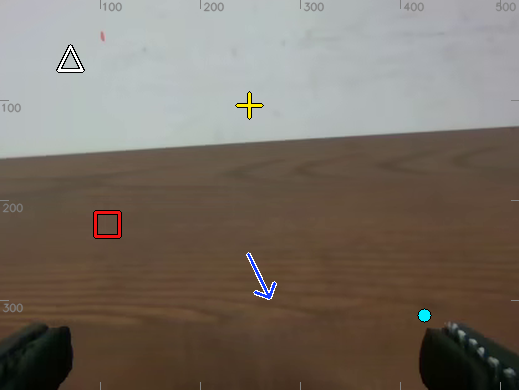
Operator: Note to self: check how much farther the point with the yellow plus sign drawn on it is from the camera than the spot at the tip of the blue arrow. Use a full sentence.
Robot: Relative to the spot at the tip of the blue arrow, the point with the yellow plus sign drawn on it is further back by 0.244 m.
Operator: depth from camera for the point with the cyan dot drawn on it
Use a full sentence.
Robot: The distance between the lens and the point with the cyan dot drawn on it is 0.308 m.
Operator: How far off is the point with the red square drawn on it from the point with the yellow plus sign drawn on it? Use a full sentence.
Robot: The distance from the point with the yellow plus sign drawn on it to the point with the red square drawn on it is 0.261 m.
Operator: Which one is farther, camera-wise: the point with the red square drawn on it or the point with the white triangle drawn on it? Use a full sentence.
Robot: Out of the point with the red square drawn on it and the point with the white triangle drawn on it, the one further from the camera is the point with the white triangle drawn on it.
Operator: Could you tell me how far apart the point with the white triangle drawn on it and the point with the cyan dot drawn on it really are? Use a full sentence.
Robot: The distance separating the point with the white triangle drawn on it and the point with the cyan dot drawn on it is roughly 0.521 m.
